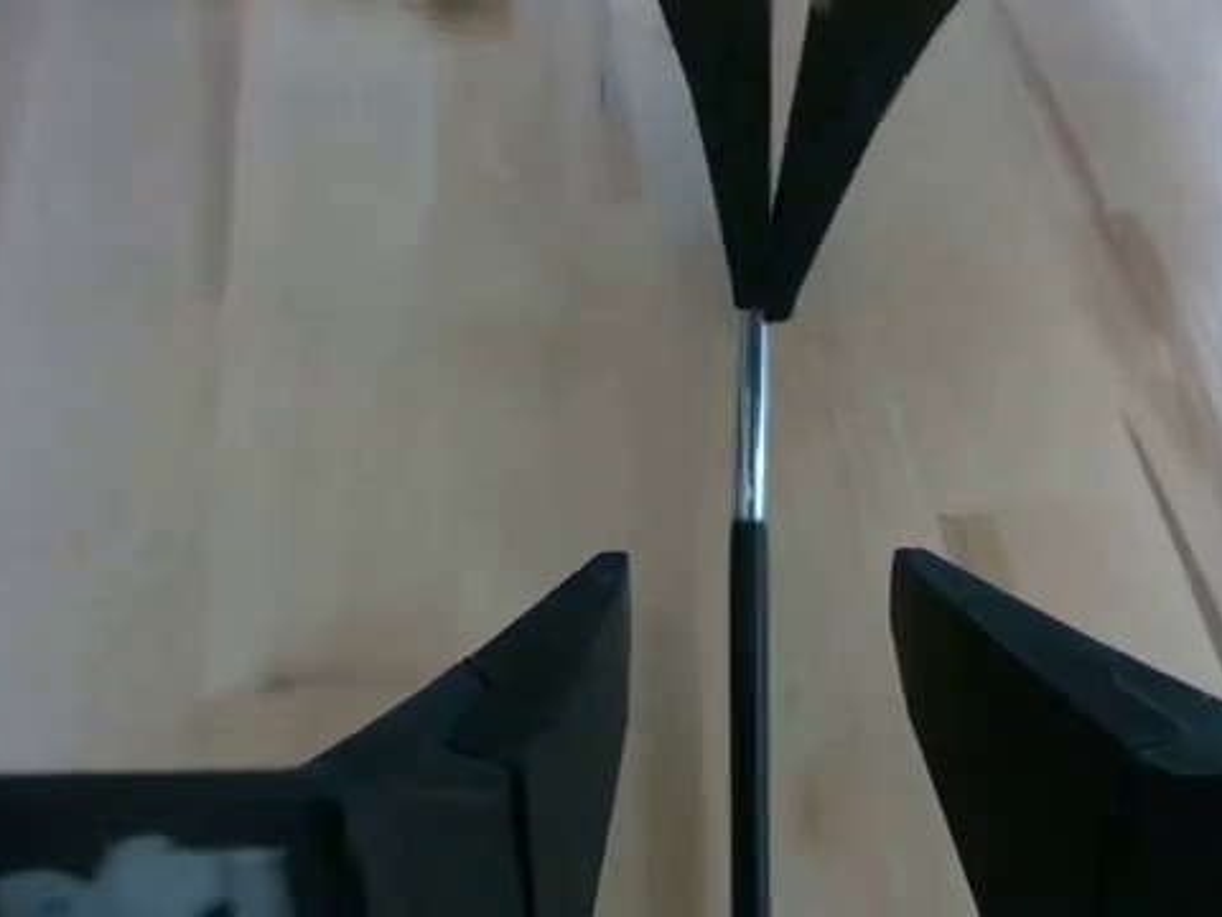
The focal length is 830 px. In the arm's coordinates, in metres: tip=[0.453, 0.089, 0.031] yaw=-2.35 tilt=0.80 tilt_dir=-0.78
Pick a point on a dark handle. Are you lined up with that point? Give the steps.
Dark handle: at (749, 546)
Spot straight below the gripper: (760, 650)
Gap right in the image: about -0.001 m
Gap up in the image: about 0.018 m
Image right, in the arm's axes = (cos(yaw), sin(yaw)) = (cos(-2.35), sin(-2.35)) = (-0.703, -0.711)
Image up, in the arm's axes = (-sin(yaw), cos(yaw)) = (0.711, -0.703)
Move = gap right * image right + gap up * image up = -0.001 * (-0.703, -0.711) + 0.018 * (0.711, -0.703) = (0.014, -0.012) m
Target = tip + move = (0.453, 0.089) + (0.014, -0.012) = (0.467, 0.077) m
Distance to move = sqrt(0.014^2 + (-0.012)^2) = 0.018 m
Lined up (within 0.02 m)? 0.018 < 0.02, so yes
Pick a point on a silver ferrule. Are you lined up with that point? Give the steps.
Silver ferrule: at (757, 332)
Spot straight below the gripper: (760, 650)
Gap right in the image: about 0.001 m
Gap up in the image: about 0.063 m
Image right, in the arm's axes = (cos(yaw), sin(yaw)) = (cos(-2.35), sin(-2.35)) = (-0.703, -0.711)
Image up, in the arm's axes = (-sin(yaw), cos(yaw)) = (0.711, -0.703)
Move = gap right * image right + gap up * image up = 0.001 * (-0.703, -0.711) + 0.063 * (0.711, -0.703) = (0.044, -0.045) m
Target = tip + move = (0.453, 0.089) + (0.044, -0.045) = (0.497, 0.044) m
Distance to move = sqrt(0.044^2 + (-0.045)^2) = 0.063 m
Lined up (within 0.02 m)? 0.063 >= 0.02, so no
